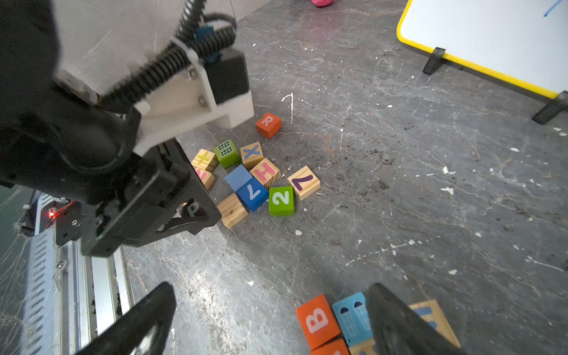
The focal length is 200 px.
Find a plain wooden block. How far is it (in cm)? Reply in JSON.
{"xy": [233, 212], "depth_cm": 24.1}
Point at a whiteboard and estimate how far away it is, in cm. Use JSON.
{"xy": [500, 37], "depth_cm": 24.2}
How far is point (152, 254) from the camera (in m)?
0.252
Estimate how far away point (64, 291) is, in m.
0.247
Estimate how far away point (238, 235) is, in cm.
24.1
